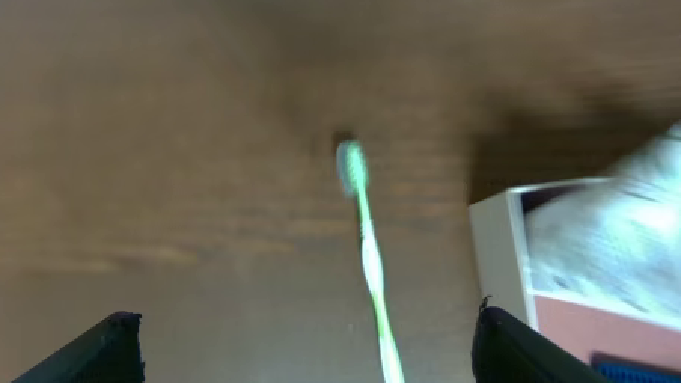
How much space is there between your fingertips and the toothbrush? Roughly is fine.
About 28 cm.
